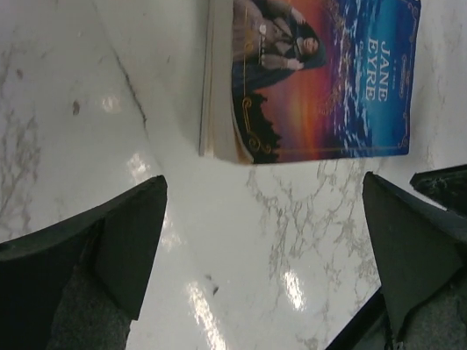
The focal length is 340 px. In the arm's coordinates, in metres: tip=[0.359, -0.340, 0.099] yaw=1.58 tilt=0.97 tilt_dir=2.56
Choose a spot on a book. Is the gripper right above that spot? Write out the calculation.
Book: at (324, 60)
Spot straight below the gripper: (178, 157)
Offset right in the picture ≈ 0.099 m
Offset up in the picture ≈ 0.063 m
Picture right, in the arm's axes = (cos(yaw), sin(yaw)) = (cos(1.58), sin(1.58)) = (-0.009, 1.000)
Picture up, in the arm's axes = (-sin(yaw), cos(yaw)) = (-1.000, -0.009)
Move = offset right × picture right + offset up × picture up = 0.099 × (-0.009, 1.000) + 0.063 × (-1.000, -0.009) = (-0.064, 0.098) m
Target = tip + move = (0.359, -0.340) + (-0.064, 0.098) = (0.295, -0.242) m
Distance to move = √((-0.064)² + 0.098²) = 0.117 m
Lined up (within 0.02 m)? 0.117 ≥ 0.02, so no
